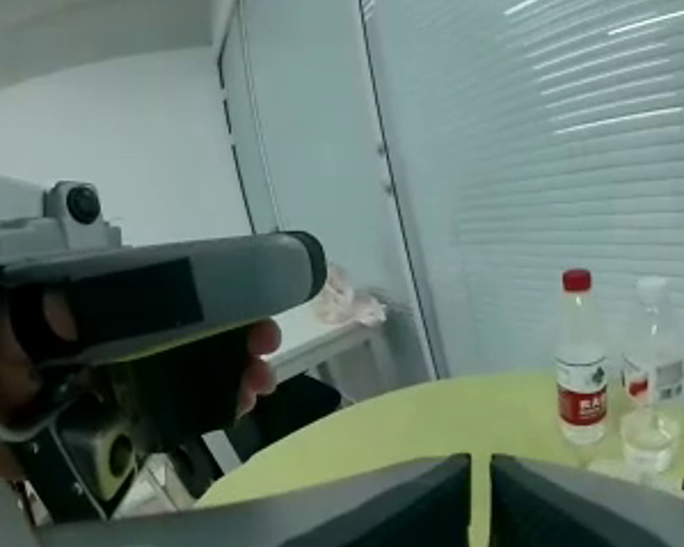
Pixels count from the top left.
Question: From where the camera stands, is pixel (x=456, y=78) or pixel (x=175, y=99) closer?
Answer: Pixel (x=456, y=78) is nearer.

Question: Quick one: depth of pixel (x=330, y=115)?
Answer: The camera is 41.8 inches from pixel (x=330, y=115).

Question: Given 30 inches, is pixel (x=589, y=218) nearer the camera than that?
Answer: Yep.

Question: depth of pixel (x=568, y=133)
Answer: Around 16.6 inches.

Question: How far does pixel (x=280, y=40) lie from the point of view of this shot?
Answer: It's about 50.3 inches away.

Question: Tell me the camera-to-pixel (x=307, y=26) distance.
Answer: Approximately 41.5 inches.

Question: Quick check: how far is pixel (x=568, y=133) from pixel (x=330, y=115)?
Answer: 31.0 inches

